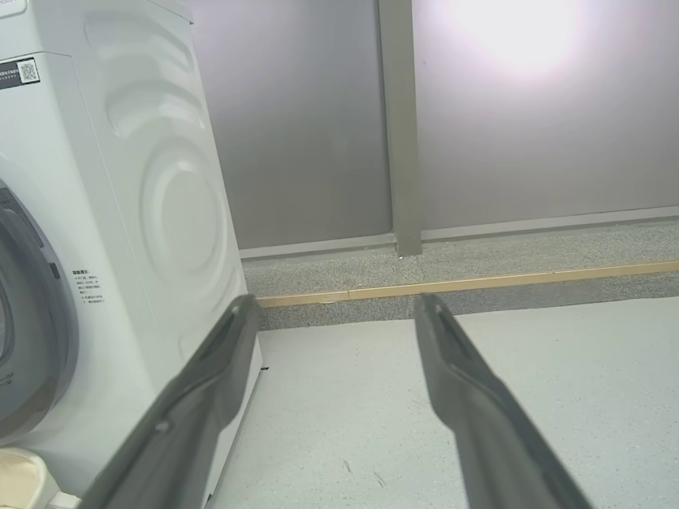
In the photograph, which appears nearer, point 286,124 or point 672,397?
point 672,397

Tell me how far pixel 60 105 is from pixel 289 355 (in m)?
0.82

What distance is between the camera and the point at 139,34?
0.58 m

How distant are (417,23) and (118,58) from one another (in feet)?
3.26

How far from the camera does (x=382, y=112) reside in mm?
1306

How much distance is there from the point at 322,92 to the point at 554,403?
1078mm

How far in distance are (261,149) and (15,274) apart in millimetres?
968

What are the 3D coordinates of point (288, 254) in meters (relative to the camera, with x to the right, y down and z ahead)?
(-0.180, 0.000, 1.417)

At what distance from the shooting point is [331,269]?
1316 mm

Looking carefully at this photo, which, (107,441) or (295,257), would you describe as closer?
(107,441)

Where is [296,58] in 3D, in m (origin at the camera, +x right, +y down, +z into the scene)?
(-0.138, -0.623, 1.245)

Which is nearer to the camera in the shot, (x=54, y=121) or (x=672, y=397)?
(x=54, y=121)

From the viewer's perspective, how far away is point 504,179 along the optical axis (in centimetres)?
140.3

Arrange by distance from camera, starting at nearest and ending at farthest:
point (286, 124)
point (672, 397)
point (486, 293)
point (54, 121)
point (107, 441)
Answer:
point (54, 121) → point (107, 441) → point (672, 397) → point (486, 293) → point (286, 124)

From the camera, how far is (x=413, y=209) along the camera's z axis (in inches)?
53.95

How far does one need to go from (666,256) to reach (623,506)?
0.85m

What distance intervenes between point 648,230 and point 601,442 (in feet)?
3.09

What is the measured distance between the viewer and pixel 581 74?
50.28 inches

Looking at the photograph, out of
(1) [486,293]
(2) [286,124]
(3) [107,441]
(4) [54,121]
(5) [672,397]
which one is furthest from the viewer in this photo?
(2) [286,124]

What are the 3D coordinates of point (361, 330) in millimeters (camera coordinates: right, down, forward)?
(63, 225, 1184)

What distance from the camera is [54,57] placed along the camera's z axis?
1.383ft

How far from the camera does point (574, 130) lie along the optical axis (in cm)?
134.2

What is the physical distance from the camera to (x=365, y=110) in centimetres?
130.5
